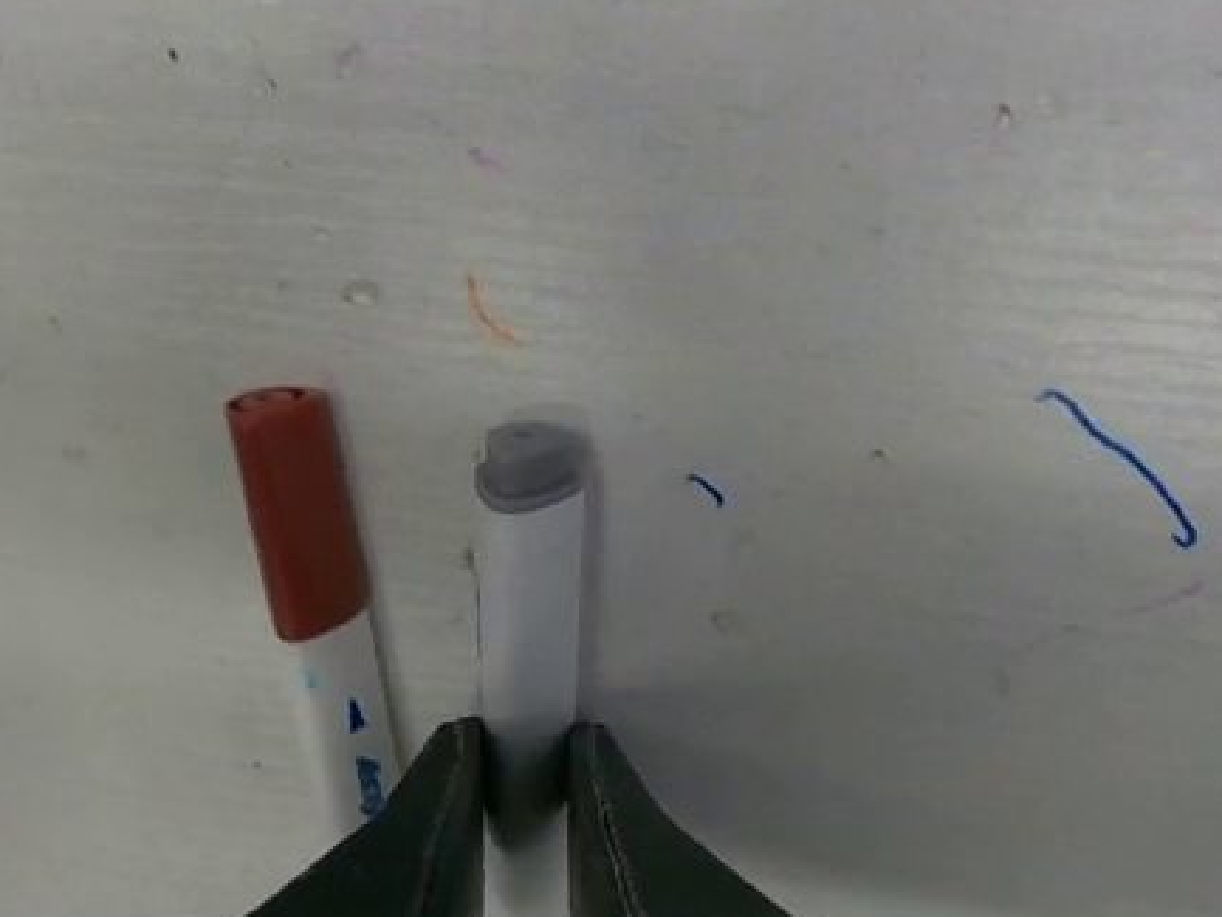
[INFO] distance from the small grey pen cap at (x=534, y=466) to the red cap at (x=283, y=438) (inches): 1.2
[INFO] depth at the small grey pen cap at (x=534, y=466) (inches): 5.1
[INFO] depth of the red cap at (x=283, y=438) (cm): 13.4
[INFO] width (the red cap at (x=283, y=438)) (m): 0.012
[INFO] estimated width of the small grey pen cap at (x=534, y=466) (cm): 1.3
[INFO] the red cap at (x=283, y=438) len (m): 0.033
